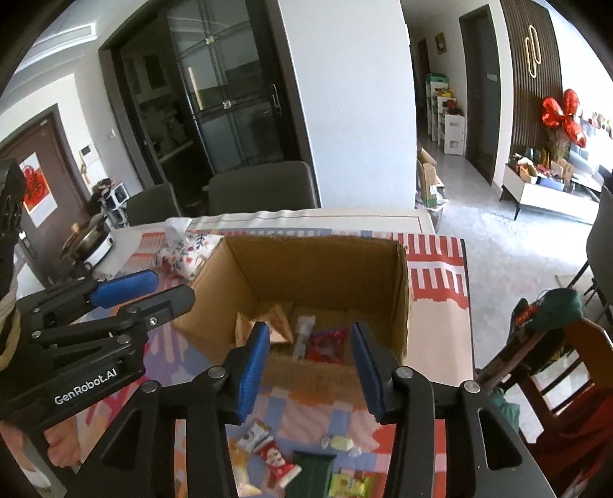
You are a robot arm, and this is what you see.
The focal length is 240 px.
Which sits closer to the camera, point (202, 384) or point (409, 115), in this frame? Tell me briefly. -> The closer one is point (202, 384).
I'm checking: point (457, 353) further than 160 mm from the camera? (yes/no) -> Yes.
Going by depth from the camera, is point (241, 137) the nearer one relative to point (172, 329)? (yes/no) -> No.
